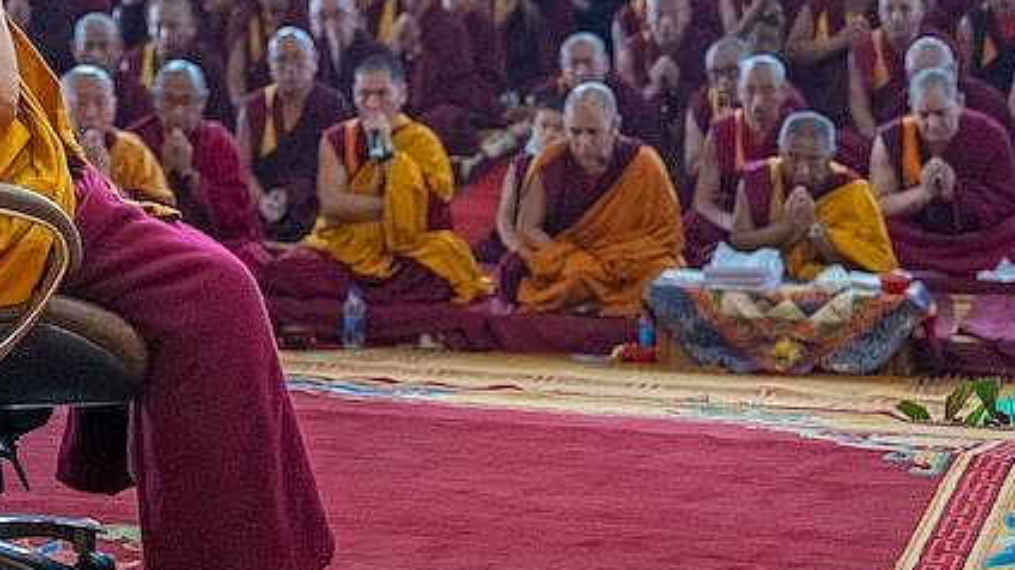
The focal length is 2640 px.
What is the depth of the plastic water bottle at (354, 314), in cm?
782.8
